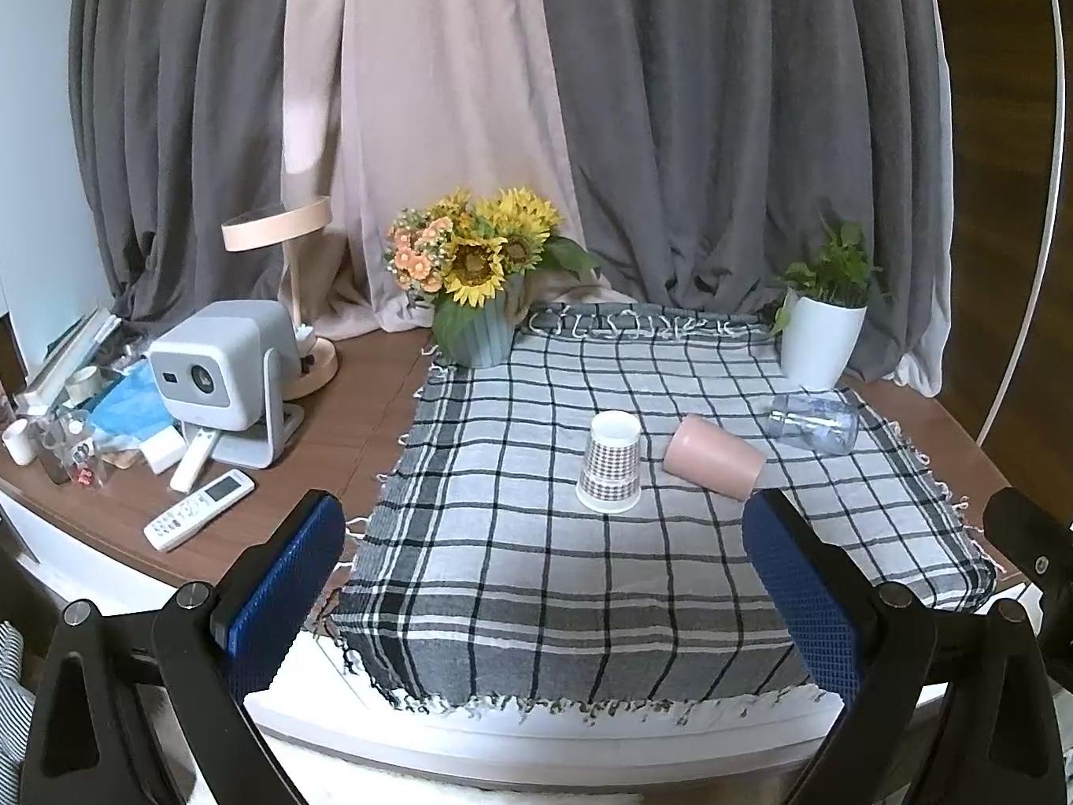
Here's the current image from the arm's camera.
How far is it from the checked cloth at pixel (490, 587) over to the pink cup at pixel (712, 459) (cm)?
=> 26.7 cm.
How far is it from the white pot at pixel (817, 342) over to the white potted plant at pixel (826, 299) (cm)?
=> 6.9 cm.
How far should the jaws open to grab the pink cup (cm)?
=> 6.5 cm.
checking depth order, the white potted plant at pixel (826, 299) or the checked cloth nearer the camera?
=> The checked cloth.
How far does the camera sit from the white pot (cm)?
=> 66.3 cm.
